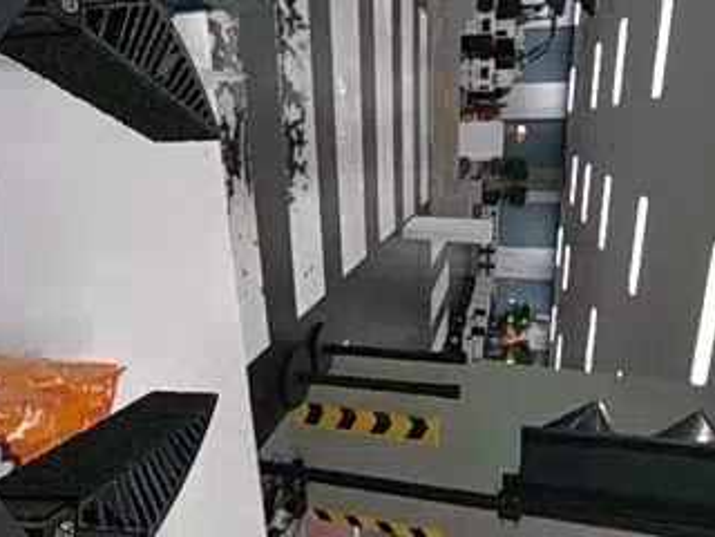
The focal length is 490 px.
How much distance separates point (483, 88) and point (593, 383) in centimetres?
703.9

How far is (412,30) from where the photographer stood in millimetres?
4947

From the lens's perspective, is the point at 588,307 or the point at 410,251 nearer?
the point at 410,251

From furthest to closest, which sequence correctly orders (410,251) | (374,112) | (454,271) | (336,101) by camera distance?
1. (454,271)
2. (410,251)
3. (374,112)
4. (336,101)

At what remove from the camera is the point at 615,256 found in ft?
22.852

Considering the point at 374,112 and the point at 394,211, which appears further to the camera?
the point at 394,211

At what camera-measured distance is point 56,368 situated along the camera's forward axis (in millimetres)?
383

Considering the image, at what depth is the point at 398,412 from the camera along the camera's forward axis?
8.354ft

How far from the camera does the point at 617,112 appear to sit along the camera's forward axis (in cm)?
739.1

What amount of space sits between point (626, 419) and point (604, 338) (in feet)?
18.333

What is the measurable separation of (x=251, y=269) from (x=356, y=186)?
1526 mm

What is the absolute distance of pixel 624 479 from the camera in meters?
1.485

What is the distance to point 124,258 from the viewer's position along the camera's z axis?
470 millimetres

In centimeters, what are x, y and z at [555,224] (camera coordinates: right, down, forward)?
(550.1, -121.2, 1308.4)

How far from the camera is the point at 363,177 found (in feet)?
11.916

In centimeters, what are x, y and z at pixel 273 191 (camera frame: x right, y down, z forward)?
(-38.9, -36.4, 231.5)

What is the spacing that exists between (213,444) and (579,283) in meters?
10.476

